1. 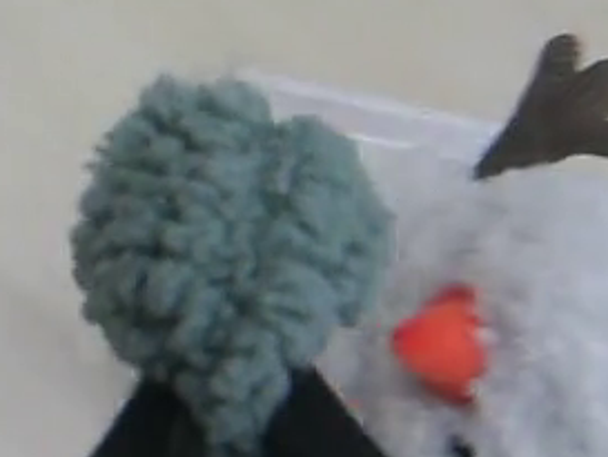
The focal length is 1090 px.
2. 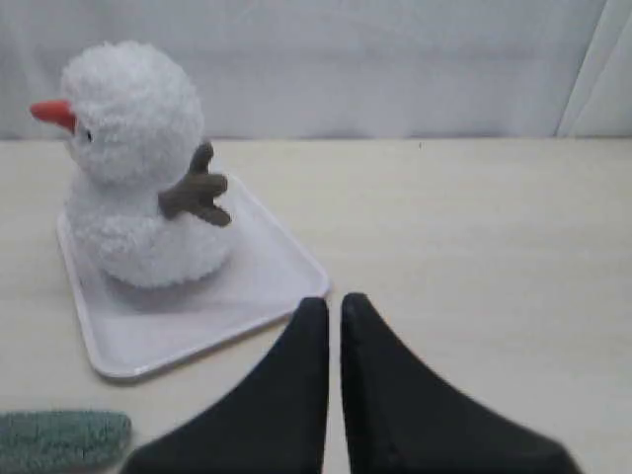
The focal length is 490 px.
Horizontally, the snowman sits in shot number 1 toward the right.
